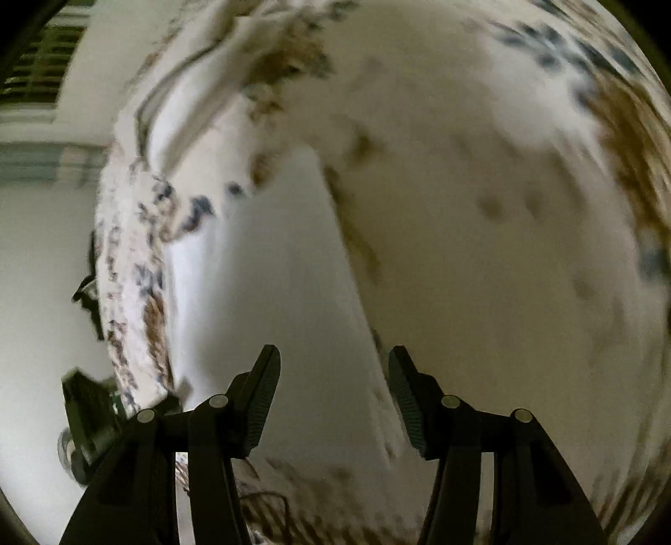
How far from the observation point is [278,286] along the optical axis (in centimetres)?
23.4

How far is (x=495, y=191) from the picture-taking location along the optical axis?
0.138 metres

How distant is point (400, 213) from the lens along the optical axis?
17.4cm

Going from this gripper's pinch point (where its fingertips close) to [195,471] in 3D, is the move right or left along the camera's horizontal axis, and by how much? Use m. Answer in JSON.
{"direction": "left", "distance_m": 0.036}

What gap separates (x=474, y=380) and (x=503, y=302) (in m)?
0.057

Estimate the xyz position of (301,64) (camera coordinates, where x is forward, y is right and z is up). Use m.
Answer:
(0.202, -0.033, 0.233)

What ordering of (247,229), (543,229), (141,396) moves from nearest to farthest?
1. (543,229)
2. (247,229)
3. (141,396)

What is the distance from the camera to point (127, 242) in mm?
448

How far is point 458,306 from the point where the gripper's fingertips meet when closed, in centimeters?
8.9

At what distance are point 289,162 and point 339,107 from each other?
0.224ft

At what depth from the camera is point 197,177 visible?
291mm

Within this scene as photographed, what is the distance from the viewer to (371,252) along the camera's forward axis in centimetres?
18.7

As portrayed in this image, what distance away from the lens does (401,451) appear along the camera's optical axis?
179mm

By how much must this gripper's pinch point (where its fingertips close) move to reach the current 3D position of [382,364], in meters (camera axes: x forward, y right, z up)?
(0.059, 0.037, -0.025)

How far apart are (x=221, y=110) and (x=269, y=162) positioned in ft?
0.463

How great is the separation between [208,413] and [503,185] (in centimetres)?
19.6

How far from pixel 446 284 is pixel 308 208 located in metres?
0.126

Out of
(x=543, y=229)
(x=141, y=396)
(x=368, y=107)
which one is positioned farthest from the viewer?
(x=141, y=396)

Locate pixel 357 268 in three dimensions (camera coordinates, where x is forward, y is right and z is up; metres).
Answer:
(0.194, 0.018, 0.011)

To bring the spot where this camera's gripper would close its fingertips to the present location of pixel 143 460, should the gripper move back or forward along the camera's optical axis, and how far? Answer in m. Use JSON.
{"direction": "back", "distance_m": 0.084}

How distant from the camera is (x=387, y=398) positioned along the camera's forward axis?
18.8cm

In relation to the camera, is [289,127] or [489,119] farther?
[289,127]

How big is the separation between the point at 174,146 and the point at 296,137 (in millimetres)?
215

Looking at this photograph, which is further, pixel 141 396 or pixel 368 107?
pixel 141 396

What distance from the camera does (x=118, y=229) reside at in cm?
48.8

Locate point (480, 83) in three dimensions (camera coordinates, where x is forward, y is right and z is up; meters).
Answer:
(0.126, 0.111, 0.150)
